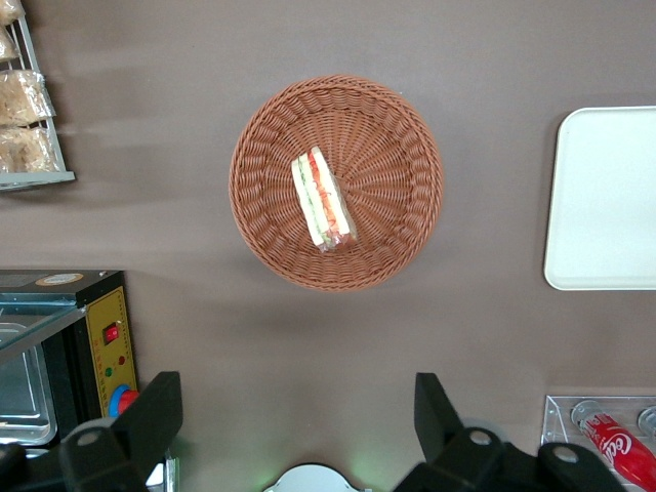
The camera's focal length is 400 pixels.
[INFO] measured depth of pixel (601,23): 53.0 centimetres
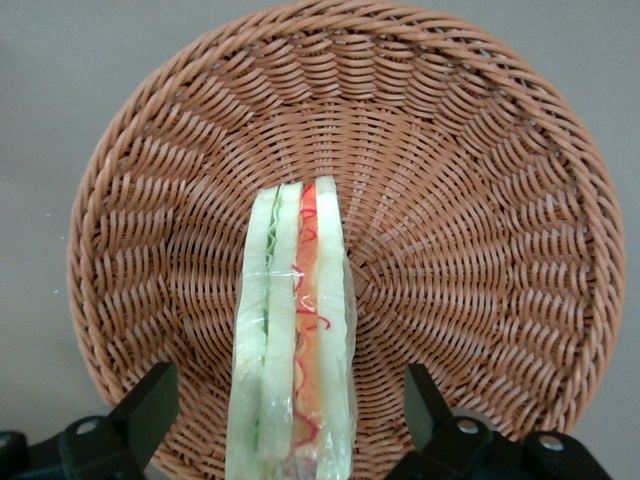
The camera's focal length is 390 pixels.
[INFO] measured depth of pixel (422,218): 23.7 centimetres
